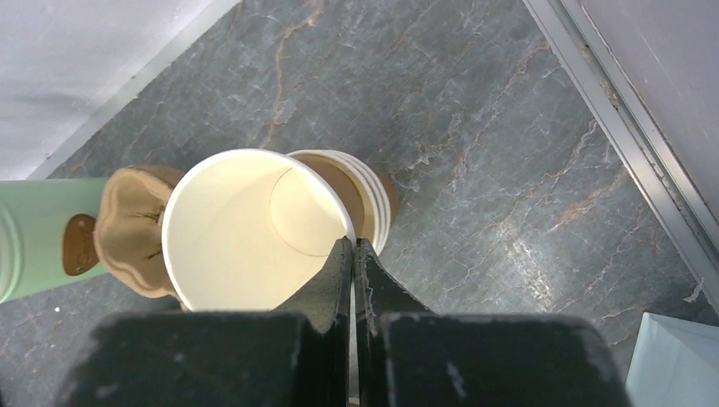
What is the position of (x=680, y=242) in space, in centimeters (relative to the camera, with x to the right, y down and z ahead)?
(23.5, 2.7, 26.5)

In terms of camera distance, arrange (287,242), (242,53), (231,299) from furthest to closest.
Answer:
(242,53)
(287,242)
(231,299)

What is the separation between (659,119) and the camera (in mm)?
262

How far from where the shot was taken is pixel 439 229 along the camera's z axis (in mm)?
317

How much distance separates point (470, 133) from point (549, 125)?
5.9cm

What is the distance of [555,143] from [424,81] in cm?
11.6

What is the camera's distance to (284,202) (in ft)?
0.67

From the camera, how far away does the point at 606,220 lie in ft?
0.91

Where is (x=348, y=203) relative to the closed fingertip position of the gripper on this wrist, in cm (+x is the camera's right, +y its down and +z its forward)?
(-0.3, -1.8, 3.8)

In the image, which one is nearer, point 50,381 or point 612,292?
point 612,292

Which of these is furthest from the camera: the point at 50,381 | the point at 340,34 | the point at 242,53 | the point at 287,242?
the point at 50,381

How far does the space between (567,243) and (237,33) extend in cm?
35.6

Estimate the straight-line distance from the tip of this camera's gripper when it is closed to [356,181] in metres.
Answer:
0.07

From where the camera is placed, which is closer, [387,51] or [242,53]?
[387,51]

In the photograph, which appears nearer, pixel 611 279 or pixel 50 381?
pixel 611 279

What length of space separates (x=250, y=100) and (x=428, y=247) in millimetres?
224

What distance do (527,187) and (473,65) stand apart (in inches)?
4.26

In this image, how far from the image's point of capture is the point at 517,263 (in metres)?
0.30

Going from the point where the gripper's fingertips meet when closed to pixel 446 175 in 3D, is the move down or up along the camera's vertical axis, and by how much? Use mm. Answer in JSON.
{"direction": "up", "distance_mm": 41}

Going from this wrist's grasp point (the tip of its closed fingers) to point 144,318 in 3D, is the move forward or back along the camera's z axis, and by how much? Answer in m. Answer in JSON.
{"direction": "back", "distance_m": 0.116}

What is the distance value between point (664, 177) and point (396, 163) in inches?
7.84

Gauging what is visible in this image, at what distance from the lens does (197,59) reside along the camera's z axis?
0.38 meters

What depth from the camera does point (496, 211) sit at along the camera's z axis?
302 mm

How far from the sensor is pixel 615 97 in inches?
10.63

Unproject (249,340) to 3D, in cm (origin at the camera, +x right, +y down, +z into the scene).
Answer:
(-1.0, 1.2, 3.2)

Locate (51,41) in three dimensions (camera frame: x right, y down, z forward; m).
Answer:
(-0.279, -0.149, 0.331)

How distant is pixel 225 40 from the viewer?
0.37 metres
